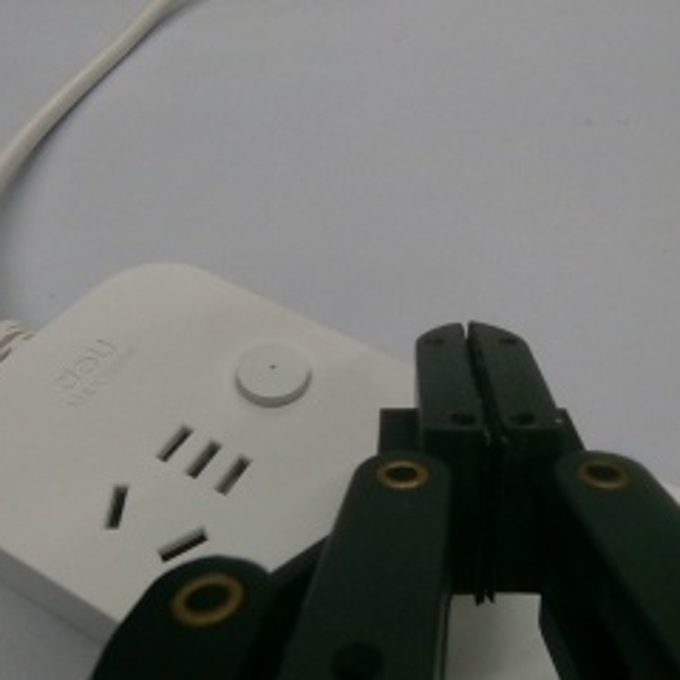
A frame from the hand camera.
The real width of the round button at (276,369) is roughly 1.4 centimeters.
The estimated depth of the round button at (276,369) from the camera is 12.2 centimeters.
